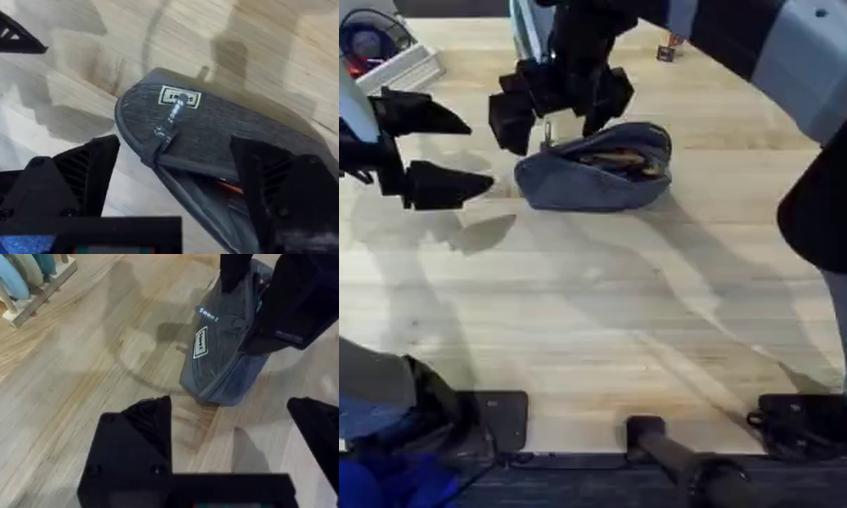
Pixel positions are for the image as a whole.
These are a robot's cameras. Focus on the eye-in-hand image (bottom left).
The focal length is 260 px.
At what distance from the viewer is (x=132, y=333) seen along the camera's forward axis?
33.8 centimetres

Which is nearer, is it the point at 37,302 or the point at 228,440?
the point at 228,440

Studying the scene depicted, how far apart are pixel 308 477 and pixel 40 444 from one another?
295mm

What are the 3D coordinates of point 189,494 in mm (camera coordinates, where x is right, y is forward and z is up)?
(7, 92, -41)

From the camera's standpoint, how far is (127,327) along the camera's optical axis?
0.34 m

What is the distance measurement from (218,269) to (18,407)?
1.138ft

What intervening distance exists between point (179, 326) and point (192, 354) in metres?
0.07

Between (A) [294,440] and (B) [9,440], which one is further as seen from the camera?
(A) [294,440]

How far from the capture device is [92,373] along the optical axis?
30.6cm

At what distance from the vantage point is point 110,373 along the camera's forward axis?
30.9cm

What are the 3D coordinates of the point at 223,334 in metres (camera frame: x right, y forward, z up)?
(0.056, 0.266, 0.048)

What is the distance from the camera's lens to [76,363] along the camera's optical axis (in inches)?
12.12

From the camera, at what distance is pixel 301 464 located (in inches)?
11.65

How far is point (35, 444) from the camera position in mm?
263

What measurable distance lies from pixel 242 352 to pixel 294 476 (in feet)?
0.52

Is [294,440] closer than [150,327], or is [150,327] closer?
[294,440]

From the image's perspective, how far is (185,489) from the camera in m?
0.09

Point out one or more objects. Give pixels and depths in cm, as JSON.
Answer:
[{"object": "dish rack", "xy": [28, 308], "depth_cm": 31.8}]
